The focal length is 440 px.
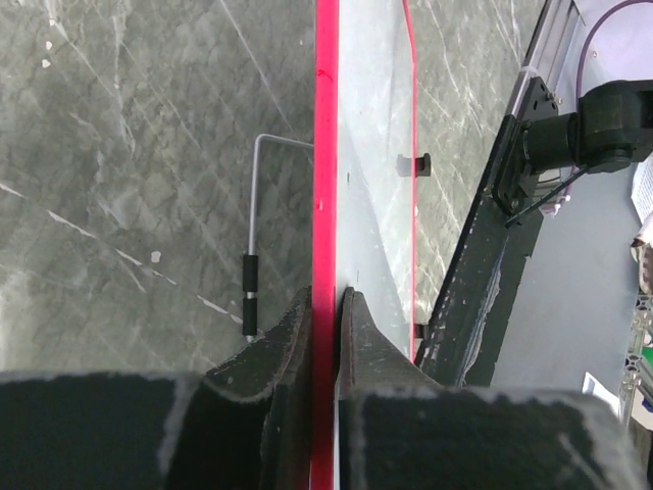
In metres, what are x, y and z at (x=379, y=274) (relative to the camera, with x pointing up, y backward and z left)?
(-0.013, -0.193, -0.023)

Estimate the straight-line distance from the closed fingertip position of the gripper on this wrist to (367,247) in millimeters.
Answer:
31

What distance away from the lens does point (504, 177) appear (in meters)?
0.51

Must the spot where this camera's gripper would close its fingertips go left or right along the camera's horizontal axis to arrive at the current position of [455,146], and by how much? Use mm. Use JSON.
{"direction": "right", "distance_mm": 137}

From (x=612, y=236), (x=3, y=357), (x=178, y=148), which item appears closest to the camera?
(x=3, y=357)

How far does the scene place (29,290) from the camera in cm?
24.3

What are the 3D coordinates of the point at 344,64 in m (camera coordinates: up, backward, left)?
(0.056, -0.137, -0.006)

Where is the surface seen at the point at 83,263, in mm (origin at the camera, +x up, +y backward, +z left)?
(-11, -258, 139)

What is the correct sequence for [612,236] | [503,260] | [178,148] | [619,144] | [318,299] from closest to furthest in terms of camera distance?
1. [318,299]
2. [178,148]
3. [619,144]
4. [503,260]
5. [612,236]

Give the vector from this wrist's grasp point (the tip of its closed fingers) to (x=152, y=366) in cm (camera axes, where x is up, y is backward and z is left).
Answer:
(-5.8, -13.0, 11.0)

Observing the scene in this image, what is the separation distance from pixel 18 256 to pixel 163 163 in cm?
9.5

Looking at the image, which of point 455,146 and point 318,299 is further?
point 455,146

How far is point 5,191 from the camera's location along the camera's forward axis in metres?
0.24

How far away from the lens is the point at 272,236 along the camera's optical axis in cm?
33.3

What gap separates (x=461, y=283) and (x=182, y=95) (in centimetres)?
32.4

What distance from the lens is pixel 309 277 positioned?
0.35 m

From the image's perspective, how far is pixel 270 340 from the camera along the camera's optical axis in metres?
0.10

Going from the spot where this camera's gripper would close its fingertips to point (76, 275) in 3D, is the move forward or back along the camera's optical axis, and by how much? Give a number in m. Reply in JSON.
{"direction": "forward", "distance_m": 0.107}

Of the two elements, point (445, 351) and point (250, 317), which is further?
point (445, 351)

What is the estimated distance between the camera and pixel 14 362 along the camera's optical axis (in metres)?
0.24

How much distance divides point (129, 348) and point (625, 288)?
0.81 meters

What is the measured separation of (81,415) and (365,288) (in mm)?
138

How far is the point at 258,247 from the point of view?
326 millimetres

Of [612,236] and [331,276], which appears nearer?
[331,276]

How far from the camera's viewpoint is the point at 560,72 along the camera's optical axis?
2.043 ft

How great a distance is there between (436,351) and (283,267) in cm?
19.5

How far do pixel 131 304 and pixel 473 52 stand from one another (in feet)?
1.46
